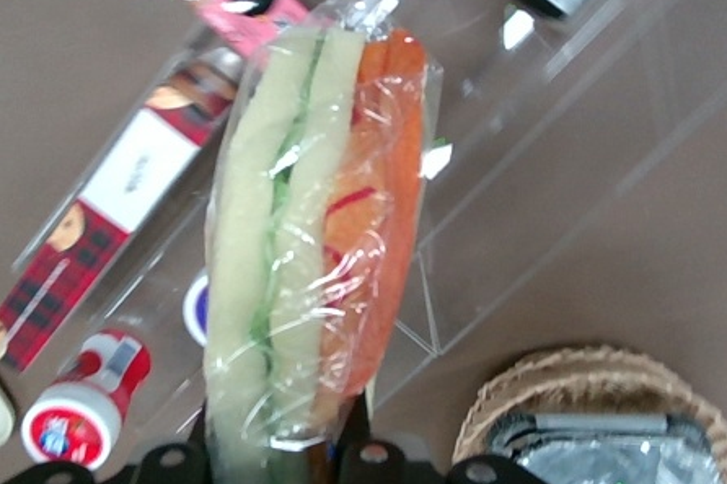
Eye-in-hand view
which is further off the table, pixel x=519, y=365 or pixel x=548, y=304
Pixel x=519, y=365
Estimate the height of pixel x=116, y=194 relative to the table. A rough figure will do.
4 inches
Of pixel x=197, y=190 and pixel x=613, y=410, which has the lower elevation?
Pixel x=197, y=190
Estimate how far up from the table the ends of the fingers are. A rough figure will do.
13 inches
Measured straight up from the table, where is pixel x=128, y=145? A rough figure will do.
4 inches
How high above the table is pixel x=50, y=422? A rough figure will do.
7 inches
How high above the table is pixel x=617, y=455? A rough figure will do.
3 inches
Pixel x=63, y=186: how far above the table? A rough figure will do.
0 inches
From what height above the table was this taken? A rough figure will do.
18 inches
